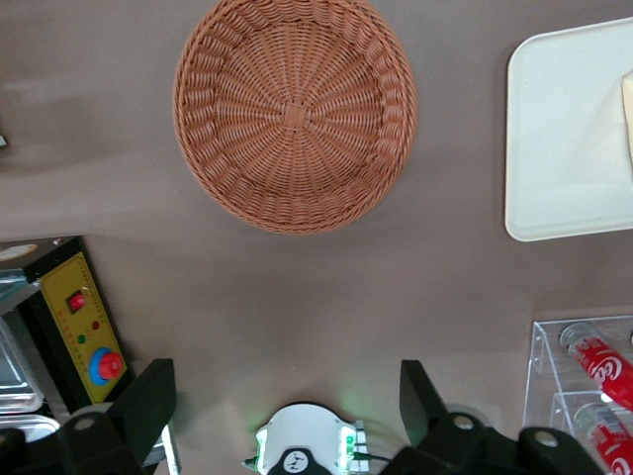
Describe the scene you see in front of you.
A round woven basket sits empty on a plain grey-brown surface, with a white tray to its right. At the lower left is a black machine with a yellow control panel, and at the lower right are red bottles in a clear container. Your black gripper fingers show along the bottom edge, with a white device with green lights between them.
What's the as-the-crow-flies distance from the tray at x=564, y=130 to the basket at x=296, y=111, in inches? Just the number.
13.7
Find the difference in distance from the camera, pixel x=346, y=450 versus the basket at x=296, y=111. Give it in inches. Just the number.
7.2
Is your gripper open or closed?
Open
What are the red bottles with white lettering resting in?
A clear plastic container
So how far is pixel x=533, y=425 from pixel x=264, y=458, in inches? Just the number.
19.0
